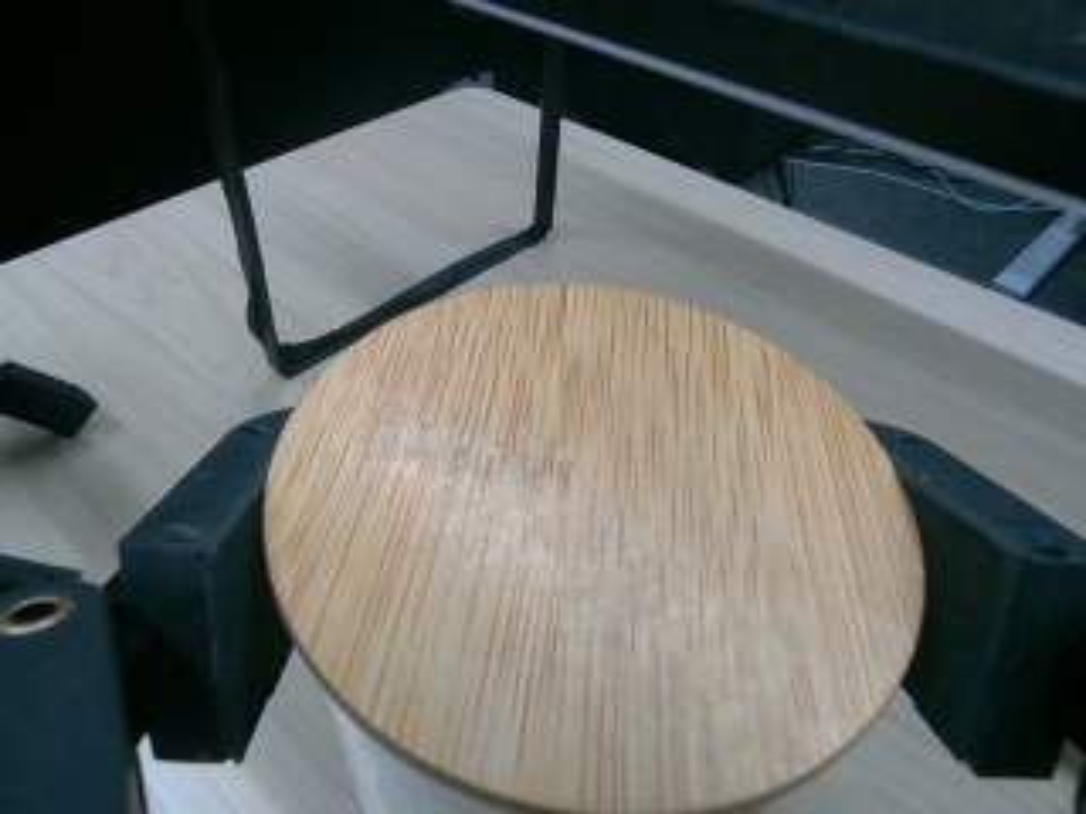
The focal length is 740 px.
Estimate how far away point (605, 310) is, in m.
0.097
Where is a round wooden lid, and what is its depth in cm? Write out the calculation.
Location: (588, 534)
Opposite edges: (266, 547), (918, 547)
Span in the image = 918 − 266 = 652 px
Actual span ≈ 6.5 cm
Depth = focal length × actual span / span in the image = 740 × 6.5 / 652 = 7.4 cm
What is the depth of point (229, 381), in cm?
36.7
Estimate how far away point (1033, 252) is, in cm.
162.9
